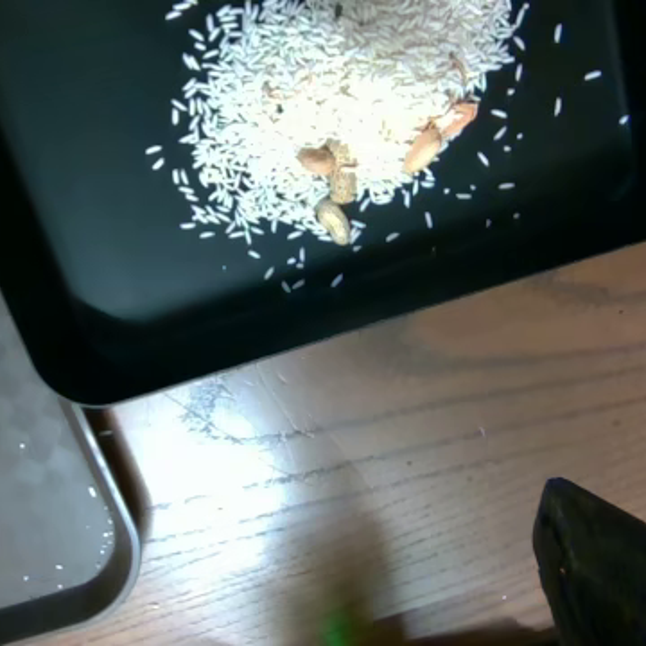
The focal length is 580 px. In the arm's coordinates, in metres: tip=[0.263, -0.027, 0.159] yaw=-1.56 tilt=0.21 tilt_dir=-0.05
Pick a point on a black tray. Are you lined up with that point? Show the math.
Black tray: at (144, 304)
Going straight down, the gripper lands at: (250, 319)
Gap right in the picture ~ -0.047 m
Gap up in the picture ~ 0.006 m
Picture right, in the arm's axes = (cos(yaw), sin(yaw)) = (cos(-1.56), sin(-1.56)) = (0.011, -1.000)
Picture up, in the arm's axes = (-sin(yaw), cos(yaw)) = (1.000, 0.011)
Move = gap right * picture right + gap up * picture up = -0.047 * (0.011, -1.000) + 0.006 * (1.000, 0.011) = (0.005, 0.047) m
New position = tip + move = (0.263, -0.027) + (0.005, 0.047) = (0.268, 0.020) m
Distance to move = sqrt(0.005**2 + 0.047**2) = 0.047 m
Lined up (within 0.02 m)? 0.047 >= 0.02, so no
